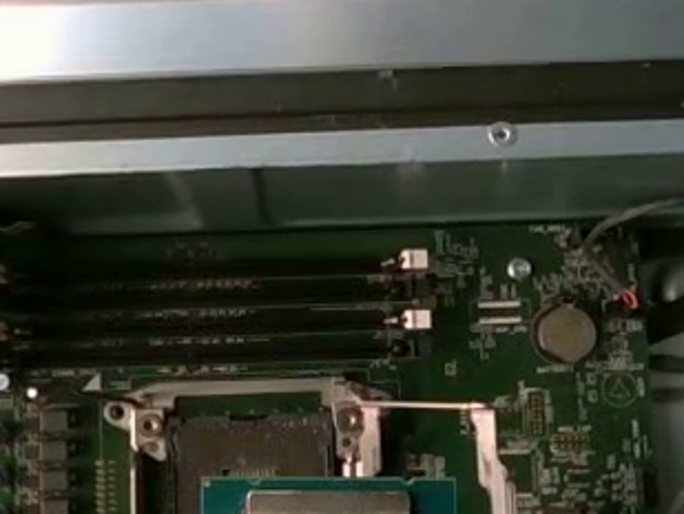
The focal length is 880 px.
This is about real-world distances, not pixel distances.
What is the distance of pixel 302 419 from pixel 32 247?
117 mm

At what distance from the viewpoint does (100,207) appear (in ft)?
0.928

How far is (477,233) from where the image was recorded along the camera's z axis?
324 millimetres

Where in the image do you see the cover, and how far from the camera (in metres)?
(492, 492), 0.313 metres

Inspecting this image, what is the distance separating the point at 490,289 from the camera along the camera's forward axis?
0.322 metres

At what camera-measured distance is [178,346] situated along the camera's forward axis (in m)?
0.312

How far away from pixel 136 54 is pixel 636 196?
0.191 m

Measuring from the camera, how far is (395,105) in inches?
6.80

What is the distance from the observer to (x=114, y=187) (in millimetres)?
257

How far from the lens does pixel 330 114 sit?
172 mm

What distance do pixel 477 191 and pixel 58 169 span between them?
0.141 metres

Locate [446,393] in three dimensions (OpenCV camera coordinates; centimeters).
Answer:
(3.7, 4.8, 31.6)

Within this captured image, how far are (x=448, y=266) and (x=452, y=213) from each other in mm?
23

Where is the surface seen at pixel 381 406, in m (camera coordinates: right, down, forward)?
(0.013, 0.052, 0.307)

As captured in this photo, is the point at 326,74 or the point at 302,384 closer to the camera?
the point at 326,74

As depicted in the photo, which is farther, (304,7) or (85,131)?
(304,7)

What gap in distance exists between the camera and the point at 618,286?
32.2 cm

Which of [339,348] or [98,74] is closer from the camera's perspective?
[339,348]
